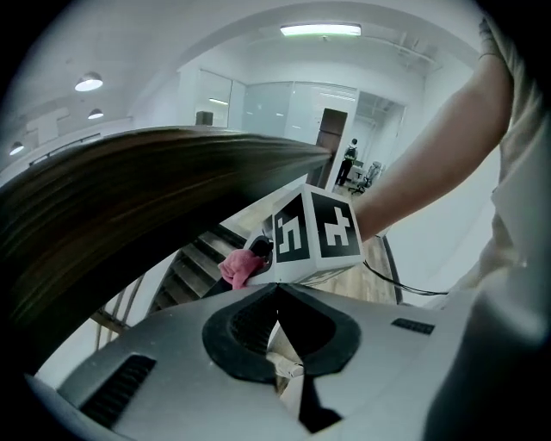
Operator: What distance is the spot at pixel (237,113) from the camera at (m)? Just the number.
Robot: 2.62
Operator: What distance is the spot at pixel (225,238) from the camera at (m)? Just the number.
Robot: 1.64
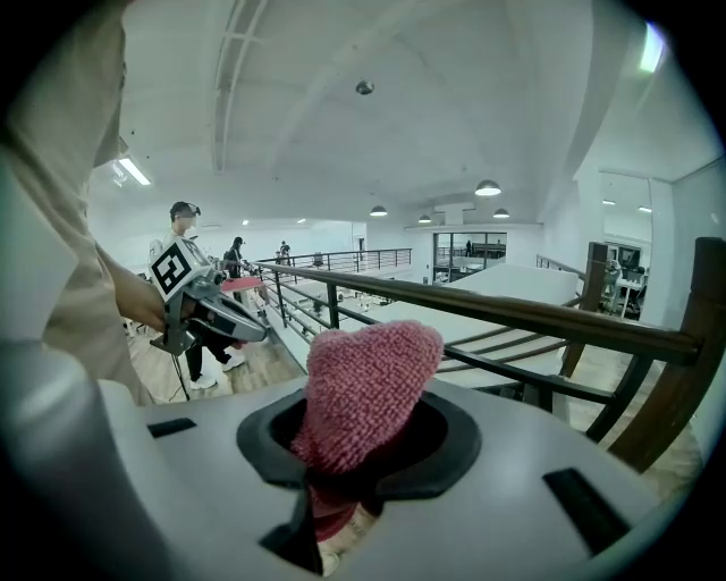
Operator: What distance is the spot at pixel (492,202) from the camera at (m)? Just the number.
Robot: 5.06
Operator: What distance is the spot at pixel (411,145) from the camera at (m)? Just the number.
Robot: 3.41
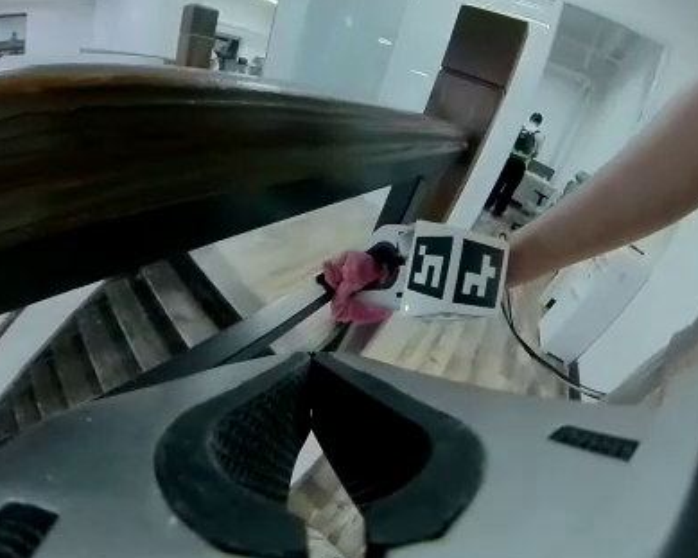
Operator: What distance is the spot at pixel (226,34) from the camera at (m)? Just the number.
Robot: 1.96
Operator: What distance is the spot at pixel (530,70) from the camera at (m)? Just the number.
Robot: 1.61
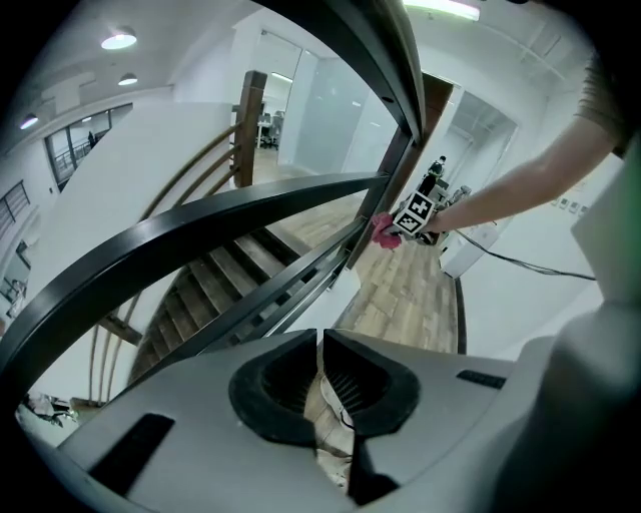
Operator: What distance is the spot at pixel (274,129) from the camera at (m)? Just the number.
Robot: 3.65
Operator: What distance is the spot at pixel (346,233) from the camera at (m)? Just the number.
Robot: 0.47
